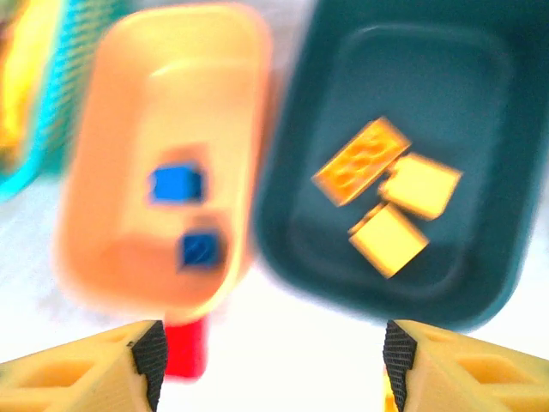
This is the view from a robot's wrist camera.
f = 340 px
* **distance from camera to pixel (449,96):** 27 centimeters
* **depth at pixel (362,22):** 29 centimeters
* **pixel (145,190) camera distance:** 33 centimeters
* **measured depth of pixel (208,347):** 30 centimeters
